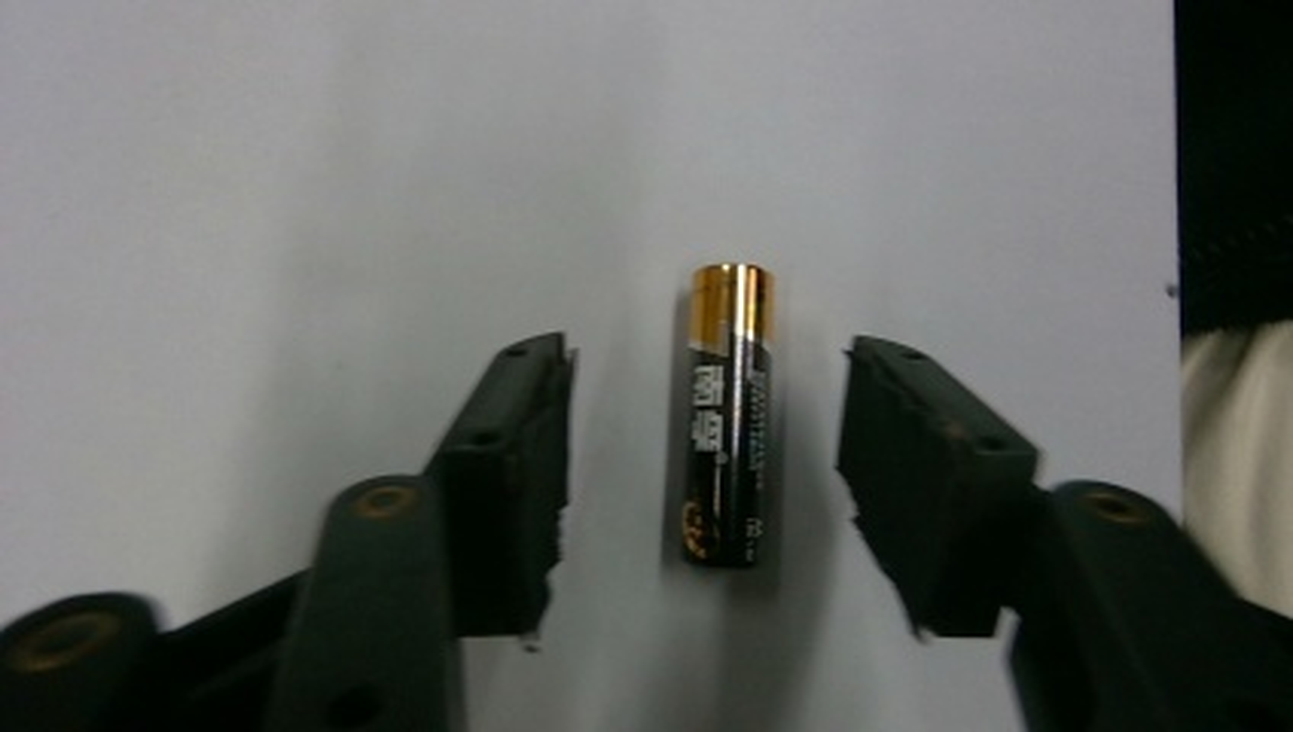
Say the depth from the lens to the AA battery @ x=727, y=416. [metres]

0.106 metres

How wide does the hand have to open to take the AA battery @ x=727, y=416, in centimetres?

1.2 centimetres

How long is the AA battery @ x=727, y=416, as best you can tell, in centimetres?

4.9 centimetres

